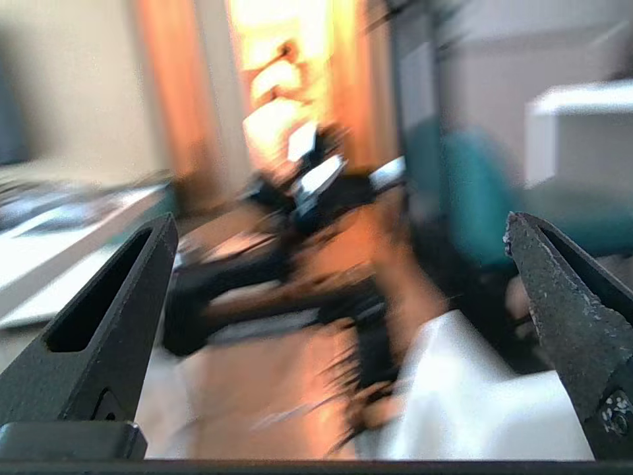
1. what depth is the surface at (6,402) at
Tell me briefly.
Roughly 6.3 cm.
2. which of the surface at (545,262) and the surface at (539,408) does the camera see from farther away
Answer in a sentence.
The surface at (539,408) sits farther back.
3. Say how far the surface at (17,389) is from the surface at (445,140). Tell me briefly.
roughly 90.1 cm
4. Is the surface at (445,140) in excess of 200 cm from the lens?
no
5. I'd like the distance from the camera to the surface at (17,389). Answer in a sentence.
The surface at (17,389) sits about 6.4 cm away.
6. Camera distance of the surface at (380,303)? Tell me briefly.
About 66.8 cm.
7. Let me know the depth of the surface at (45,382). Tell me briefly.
6.5 cm.
